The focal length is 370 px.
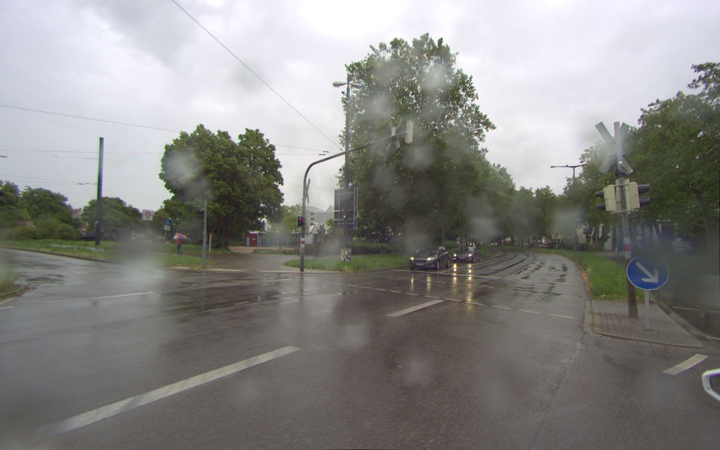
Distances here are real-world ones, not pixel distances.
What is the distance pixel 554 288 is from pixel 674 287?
1.81 metres

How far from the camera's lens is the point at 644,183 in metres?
39.4

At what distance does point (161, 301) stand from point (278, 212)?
46.7 ft

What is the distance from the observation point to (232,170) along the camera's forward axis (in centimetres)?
3616

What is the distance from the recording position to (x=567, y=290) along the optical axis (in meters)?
7.09

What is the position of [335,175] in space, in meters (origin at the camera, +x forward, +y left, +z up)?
(34.77, 2.55, 4.75)

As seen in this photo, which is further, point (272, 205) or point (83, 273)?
point (272, 205)

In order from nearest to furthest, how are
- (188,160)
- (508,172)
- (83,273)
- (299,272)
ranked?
(83,273) < (299,272) < (188,160) < (508,172)

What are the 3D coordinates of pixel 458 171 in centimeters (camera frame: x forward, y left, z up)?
(3264, -845, 479)

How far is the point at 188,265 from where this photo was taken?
1902 cm

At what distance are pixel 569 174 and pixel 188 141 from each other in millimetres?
55677

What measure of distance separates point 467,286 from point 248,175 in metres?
33.8

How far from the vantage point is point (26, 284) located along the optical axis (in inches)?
429

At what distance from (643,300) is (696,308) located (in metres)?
5.32

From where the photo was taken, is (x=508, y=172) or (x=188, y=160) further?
(x=508, y=172)

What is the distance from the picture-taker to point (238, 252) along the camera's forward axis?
119 feet

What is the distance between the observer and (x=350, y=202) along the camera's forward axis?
23679mm

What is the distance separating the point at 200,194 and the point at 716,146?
4071 centimetres

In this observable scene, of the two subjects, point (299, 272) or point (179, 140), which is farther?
point (179, 140)

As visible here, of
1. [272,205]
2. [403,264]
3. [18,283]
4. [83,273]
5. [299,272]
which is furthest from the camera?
[272,205]

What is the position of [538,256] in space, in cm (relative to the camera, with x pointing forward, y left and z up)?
(743, -353, -55)

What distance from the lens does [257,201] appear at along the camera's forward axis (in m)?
43.4

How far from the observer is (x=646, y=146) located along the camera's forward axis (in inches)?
1297
